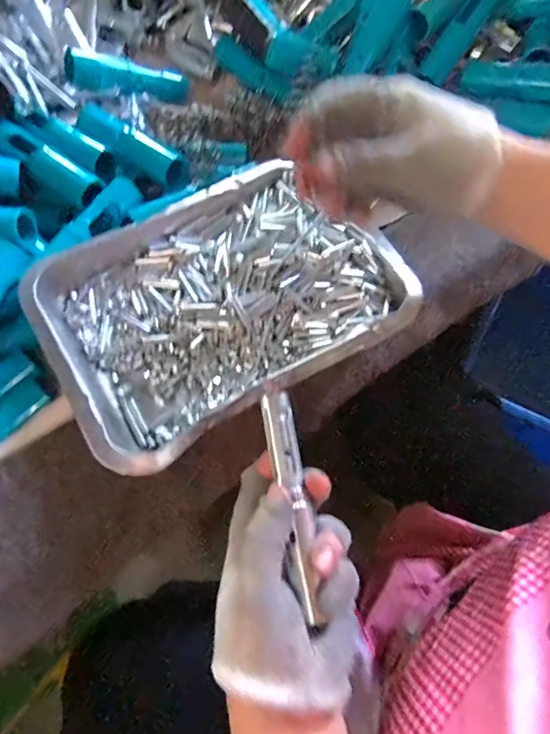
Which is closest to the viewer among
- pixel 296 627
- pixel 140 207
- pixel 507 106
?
pixel 296 627

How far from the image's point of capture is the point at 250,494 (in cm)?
28.0

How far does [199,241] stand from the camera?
358 mm

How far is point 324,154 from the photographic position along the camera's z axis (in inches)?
9.97

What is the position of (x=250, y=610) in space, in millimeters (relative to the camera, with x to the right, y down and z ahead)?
(-12, 119, 223)

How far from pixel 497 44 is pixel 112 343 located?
0.487 meters

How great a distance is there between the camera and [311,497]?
0.261m

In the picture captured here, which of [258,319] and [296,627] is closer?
[296,627]

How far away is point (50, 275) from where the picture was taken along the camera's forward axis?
1.110 feet

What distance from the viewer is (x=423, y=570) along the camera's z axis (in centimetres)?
44.7

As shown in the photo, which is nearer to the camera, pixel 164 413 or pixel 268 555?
pixel 268 555

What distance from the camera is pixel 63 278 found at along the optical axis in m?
0.341

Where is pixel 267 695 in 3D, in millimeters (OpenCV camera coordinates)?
(-4, 153, 211)

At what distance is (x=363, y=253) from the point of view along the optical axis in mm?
355

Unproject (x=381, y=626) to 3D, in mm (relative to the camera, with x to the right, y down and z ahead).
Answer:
(101, 245, 429)

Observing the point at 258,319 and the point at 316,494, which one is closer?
the point at 316,494

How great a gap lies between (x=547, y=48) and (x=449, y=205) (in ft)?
0.950

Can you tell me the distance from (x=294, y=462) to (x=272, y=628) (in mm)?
85

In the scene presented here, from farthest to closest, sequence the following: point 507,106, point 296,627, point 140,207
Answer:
1. point 507,106
2. point 140,207
3. point 296,627

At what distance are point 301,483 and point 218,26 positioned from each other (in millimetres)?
527

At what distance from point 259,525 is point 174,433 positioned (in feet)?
0.307

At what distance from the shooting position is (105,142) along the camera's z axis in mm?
406

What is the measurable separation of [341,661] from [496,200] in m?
0.275
